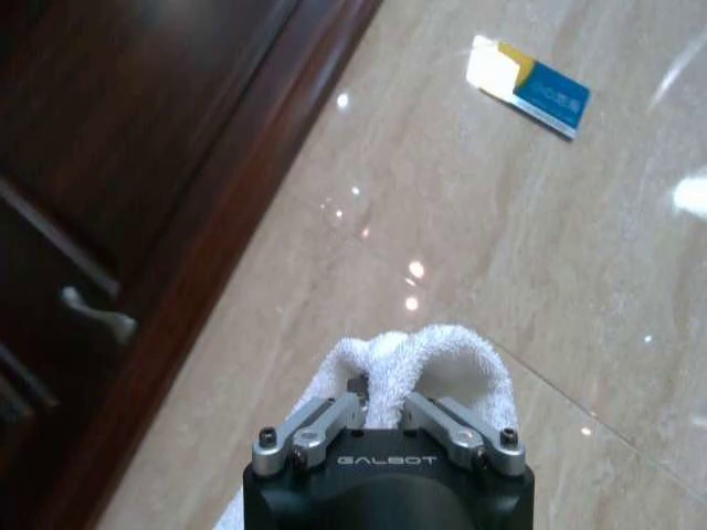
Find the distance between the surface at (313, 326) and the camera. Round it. 40cm
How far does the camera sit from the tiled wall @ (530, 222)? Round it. 41cm
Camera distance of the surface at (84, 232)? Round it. 55cm
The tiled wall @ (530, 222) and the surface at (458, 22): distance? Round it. 22cm
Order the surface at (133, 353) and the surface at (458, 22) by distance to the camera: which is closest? the surface at (133, 353)
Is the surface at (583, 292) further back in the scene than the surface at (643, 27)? nope
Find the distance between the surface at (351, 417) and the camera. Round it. 16cm
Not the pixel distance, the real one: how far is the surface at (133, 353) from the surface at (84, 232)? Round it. 27cm
